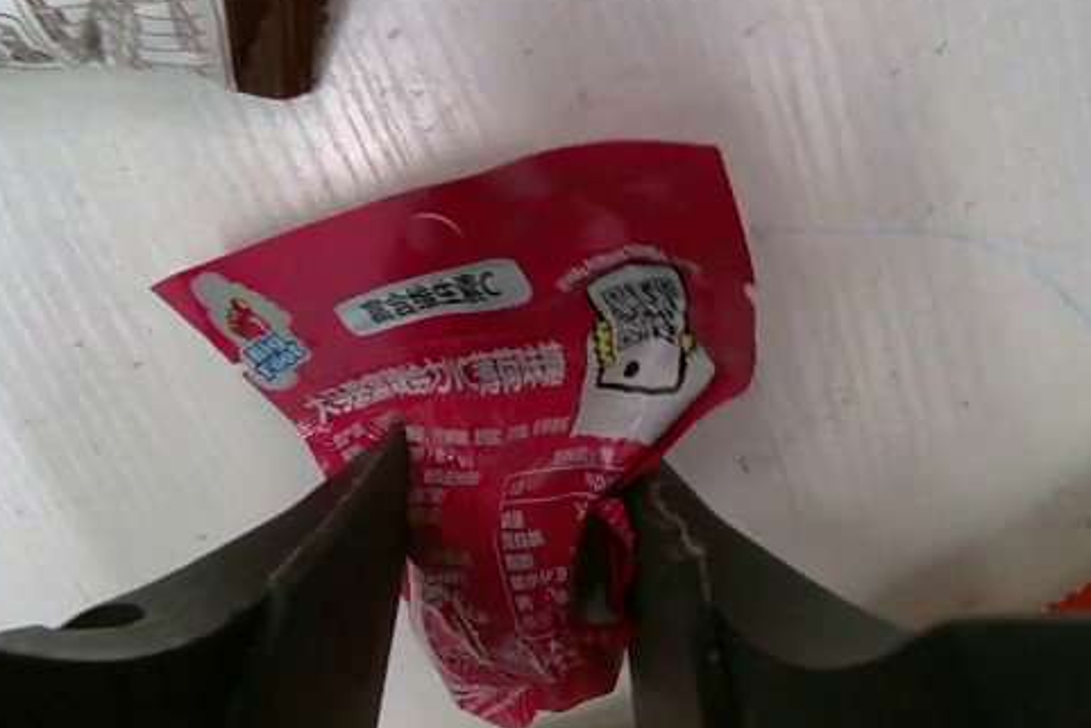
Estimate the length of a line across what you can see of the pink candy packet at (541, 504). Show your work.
Actual span ≈ 8.0 cm
Edges: (426, 190), (610, 690)
Apparent span = sqrt((610 - 426)^2 + (690 - 190)^2) = 533 px
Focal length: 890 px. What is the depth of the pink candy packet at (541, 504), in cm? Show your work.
Distance from the camera = focal length * actual span / apparent span = 890 * 8.0 / 533 = 13.4 cm
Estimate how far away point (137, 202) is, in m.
0.144
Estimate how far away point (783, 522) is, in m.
0.153
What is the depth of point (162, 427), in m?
0.158
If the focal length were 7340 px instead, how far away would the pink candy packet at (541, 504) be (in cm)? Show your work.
Distance from the camera = focal length * actual span / apparent span = 7340 * 8.0 / 533 = 110.2 cm
